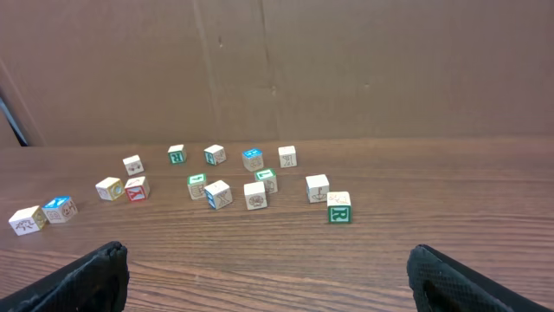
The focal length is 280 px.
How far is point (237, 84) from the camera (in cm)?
61.4
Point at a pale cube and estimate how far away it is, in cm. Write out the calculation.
Position in the image: (28, 220)
Endpoints: (25, 209), (30, 232)
Apparent size = √((30 - 25)² + (232 - 209)²) = 24 px
True size ≈ 3.8 cm
Depth = focal length · true size / apparent size = 280 · 3.8 / 24 = 44.3 cm
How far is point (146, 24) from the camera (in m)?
0.609
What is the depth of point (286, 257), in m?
0.331
